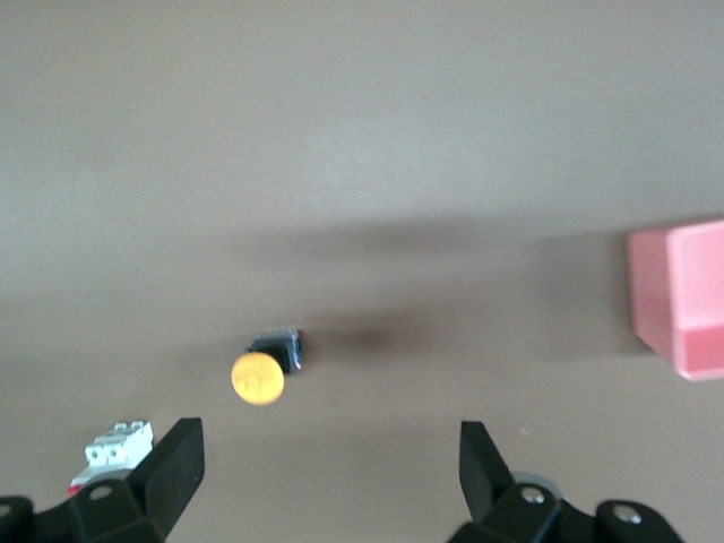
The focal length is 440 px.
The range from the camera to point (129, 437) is 38 centimetres.
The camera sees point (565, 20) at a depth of 34 centimetres.
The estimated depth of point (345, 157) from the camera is 37 centimetres.
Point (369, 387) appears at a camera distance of 40 centimetres.
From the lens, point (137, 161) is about 38 centimetres away.
